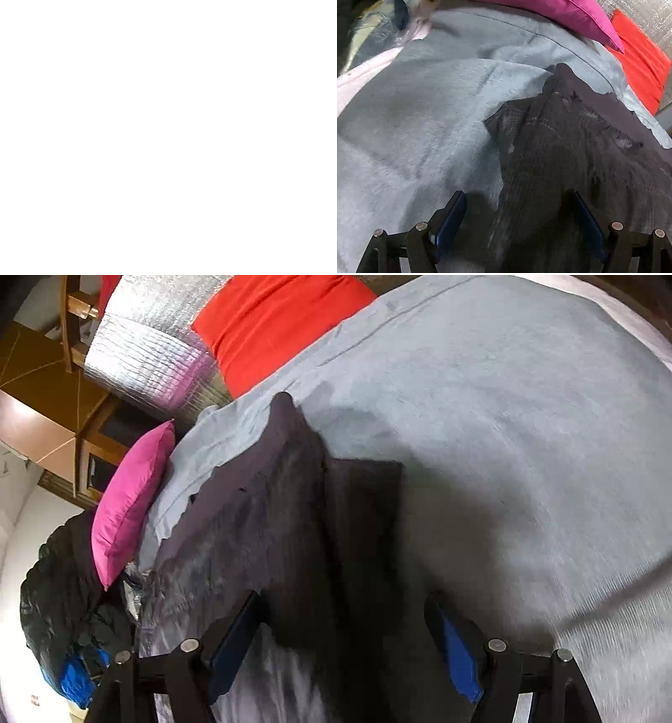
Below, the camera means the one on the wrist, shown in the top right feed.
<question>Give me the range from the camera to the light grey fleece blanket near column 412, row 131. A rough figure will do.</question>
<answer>15 cm</answer>
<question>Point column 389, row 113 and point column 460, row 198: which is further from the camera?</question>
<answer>Point column 389, row 113</answer>
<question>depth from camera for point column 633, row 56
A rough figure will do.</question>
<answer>44 cm</answer>
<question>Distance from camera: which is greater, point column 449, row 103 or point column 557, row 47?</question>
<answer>Point column 557, row 47</answer>
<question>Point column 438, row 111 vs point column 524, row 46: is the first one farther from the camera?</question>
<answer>No</answer>
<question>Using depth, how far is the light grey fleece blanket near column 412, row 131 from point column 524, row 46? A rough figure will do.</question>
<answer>21 cm</answer>
